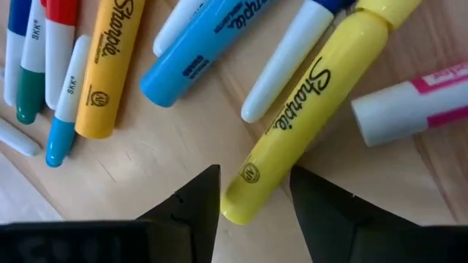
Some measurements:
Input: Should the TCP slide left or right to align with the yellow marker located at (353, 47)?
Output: right
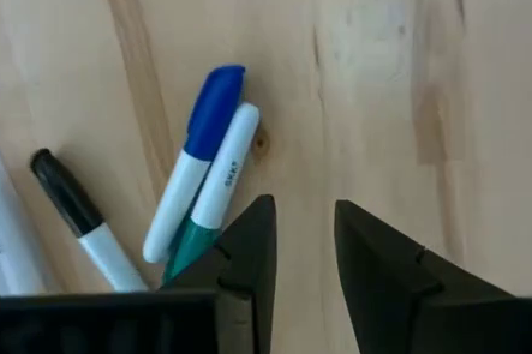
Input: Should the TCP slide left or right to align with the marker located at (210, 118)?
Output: left
